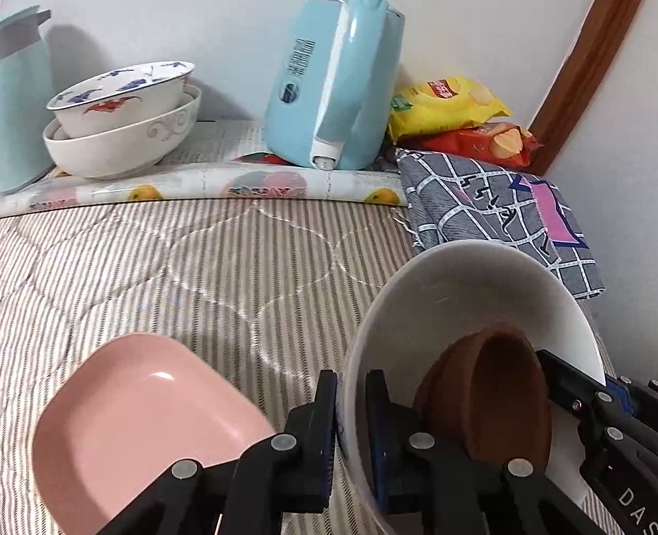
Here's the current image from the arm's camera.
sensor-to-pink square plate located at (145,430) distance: 6.1 inches.
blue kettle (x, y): (333,86)
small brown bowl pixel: (502,399)
